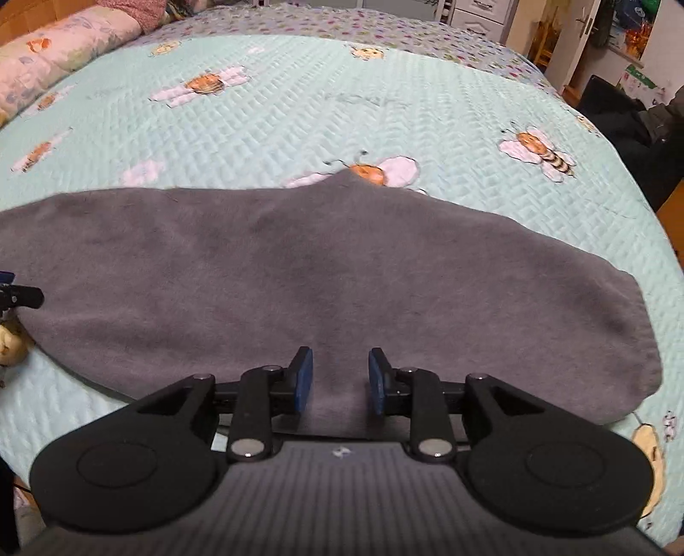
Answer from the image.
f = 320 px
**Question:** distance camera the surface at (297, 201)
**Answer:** Approximately 218 mm

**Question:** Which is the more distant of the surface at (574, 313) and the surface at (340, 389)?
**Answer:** The surface at (574, 313)

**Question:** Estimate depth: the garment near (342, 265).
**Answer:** Approximately 203 mm

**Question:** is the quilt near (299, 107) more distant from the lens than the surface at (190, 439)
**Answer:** Yes

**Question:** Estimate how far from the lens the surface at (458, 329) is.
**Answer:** Approximately 200 mm

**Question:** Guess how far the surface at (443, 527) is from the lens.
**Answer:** Approximately 36 mm

